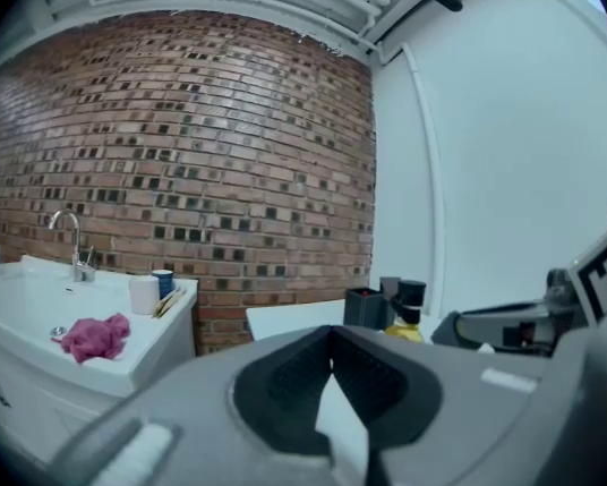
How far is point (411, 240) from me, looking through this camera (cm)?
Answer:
66.5 cm
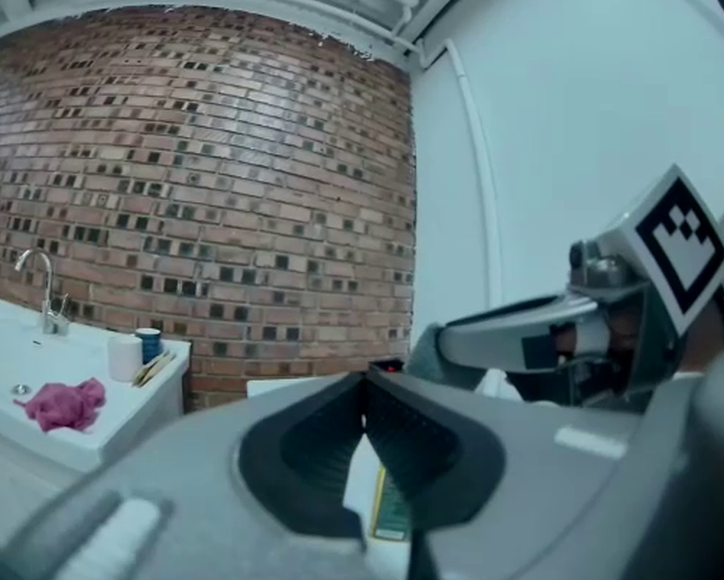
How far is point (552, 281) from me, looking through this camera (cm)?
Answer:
46.7 cm
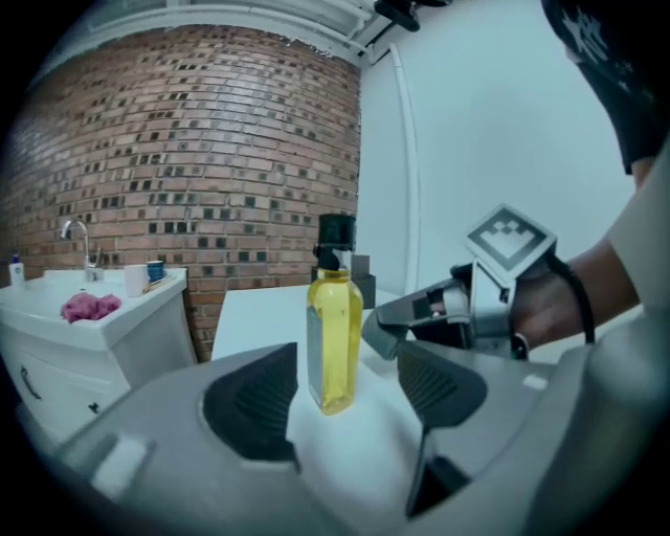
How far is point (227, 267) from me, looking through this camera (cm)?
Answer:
58.2 cm
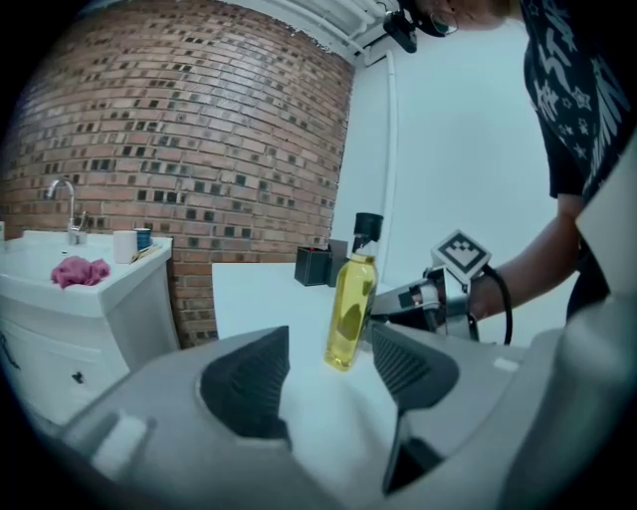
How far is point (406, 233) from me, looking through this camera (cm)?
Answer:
58.2 cm
